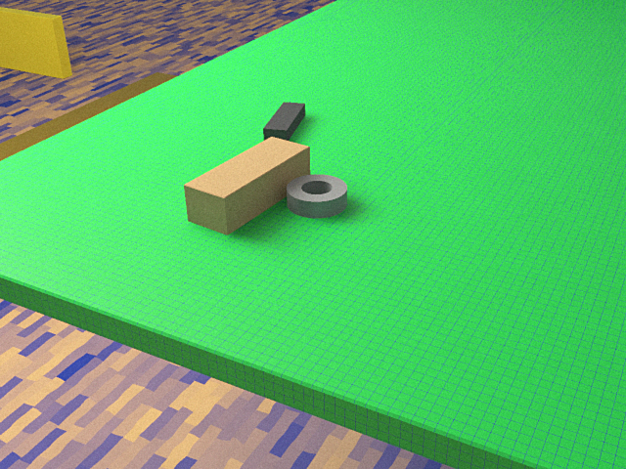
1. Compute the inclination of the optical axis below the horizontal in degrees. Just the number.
31
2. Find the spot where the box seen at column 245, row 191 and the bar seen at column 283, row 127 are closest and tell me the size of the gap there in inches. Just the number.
3
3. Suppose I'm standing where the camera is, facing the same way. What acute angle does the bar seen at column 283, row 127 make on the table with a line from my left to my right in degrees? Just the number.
77
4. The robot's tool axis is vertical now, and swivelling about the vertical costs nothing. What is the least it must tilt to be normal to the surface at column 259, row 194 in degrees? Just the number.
90
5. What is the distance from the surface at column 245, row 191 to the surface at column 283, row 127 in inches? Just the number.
8
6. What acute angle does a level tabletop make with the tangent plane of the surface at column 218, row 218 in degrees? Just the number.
90
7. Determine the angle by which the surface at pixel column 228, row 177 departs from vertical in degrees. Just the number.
90
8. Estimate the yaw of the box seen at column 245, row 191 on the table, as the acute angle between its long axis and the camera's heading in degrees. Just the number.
35
